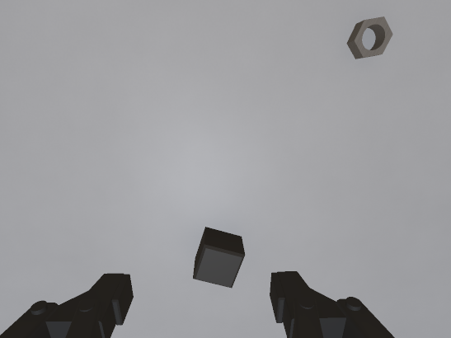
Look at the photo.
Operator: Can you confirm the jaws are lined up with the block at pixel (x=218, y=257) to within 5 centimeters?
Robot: Yes
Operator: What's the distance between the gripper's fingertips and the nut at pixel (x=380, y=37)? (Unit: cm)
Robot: 14.5 centimeters
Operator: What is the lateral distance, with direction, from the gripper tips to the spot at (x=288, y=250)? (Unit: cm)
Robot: Right: 5.3 centimeters
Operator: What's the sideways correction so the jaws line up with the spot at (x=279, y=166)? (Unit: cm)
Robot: Right: 4.3 centimeters
